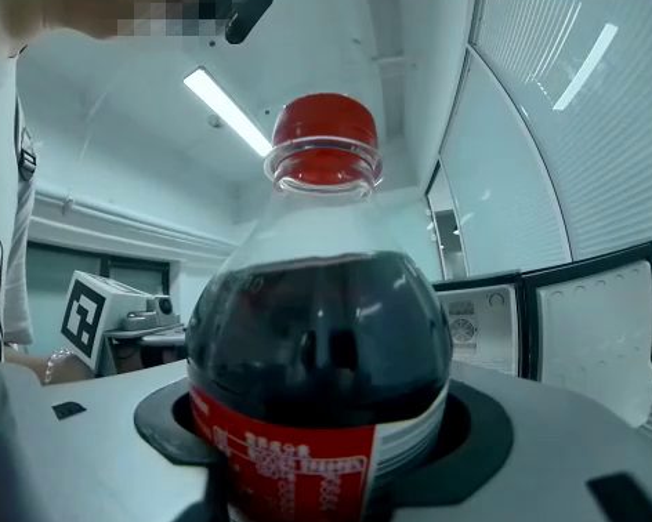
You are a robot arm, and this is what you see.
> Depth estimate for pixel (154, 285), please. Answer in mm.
roughly 2316 mm
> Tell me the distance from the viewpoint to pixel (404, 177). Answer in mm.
roughly 2649 mm
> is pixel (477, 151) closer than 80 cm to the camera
no
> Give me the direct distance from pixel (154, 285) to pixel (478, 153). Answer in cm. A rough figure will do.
roughly 362 cm
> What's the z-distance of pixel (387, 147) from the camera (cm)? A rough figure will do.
roughly 277 cm
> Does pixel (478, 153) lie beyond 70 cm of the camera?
yes
